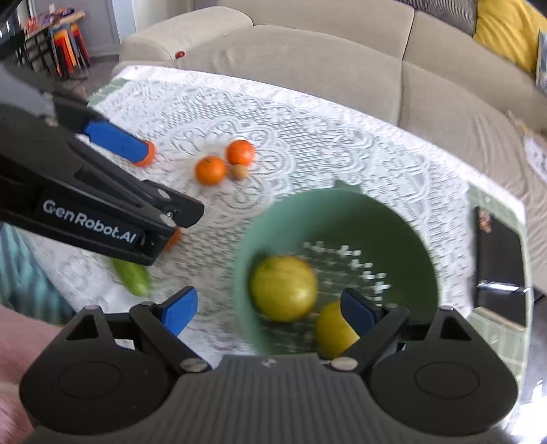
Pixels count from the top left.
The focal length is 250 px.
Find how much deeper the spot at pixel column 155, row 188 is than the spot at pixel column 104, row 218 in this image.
0.04 m
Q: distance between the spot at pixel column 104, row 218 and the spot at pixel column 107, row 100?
0.69 m
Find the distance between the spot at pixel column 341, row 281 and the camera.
0.29 m
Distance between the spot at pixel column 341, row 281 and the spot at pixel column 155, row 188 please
0.24 m
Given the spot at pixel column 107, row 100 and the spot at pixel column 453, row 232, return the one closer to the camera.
The spot at pixel column 453, row 232
